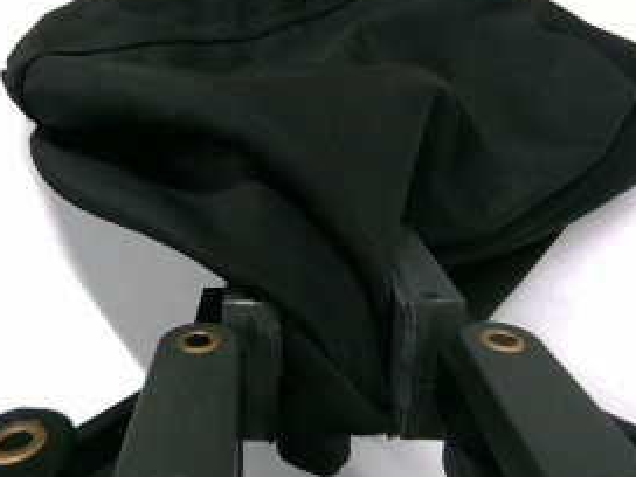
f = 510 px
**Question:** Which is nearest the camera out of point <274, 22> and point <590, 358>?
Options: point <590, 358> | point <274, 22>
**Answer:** point <590, 358>

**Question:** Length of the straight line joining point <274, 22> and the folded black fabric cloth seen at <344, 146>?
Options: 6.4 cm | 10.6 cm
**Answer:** 10.6 cm

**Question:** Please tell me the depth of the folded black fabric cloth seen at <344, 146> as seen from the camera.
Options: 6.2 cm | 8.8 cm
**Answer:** 8.8 cm

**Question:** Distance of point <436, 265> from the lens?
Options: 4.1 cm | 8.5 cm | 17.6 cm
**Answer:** 8.5 cm

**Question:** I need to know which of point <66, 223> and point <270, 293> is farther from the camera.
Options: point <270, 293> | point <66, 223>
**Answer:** point <66, 223>

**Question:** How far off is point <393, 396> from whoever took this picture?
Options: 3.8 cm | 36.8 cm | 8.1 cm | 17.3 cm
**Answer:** 8.1 cm

